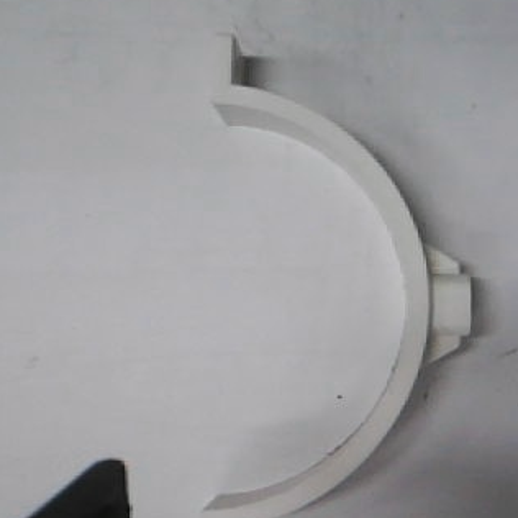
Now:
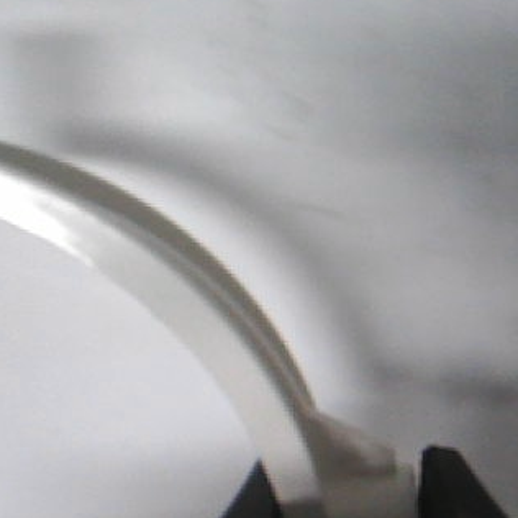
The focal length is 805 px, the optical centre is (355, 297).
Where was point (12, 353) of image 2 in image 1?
[67, 164]
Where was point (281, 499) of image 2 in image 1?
on the gripper
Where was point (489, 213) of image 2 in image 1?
[354, 94]
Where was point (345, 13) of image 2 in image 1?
out of view
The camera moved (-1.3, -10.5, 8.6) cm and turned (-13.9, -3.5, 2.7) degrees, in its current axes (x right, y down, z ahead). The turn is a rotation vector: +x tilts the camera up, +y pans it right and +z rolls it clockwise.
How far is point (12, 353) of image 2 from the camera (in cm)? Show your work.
Same point in image 1: (67, 164)
Lens distortion: small
Corrected for the turn = (67, 164) rotated by (13.9, 3.5, -2.7) degrees = (92, -30)
Shift in y = -30 - 353 = -383 px
Pixels from centre = -30 - 297 = -327 px
Depth = (focal length * move down - pixels from centre * move ahead) / shift = (805 * (-10.5) - (-327) * 8.6) / (-383) = (-8452.5 - (-2812.2)) / (-383) = -5640.3 / (-383) = 14.7 cm
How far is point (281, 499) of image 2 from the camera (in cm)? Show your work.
Same point in image 1: it moves with the camera, so can't triangulate
Depth by eye ≈ 9.8 cm
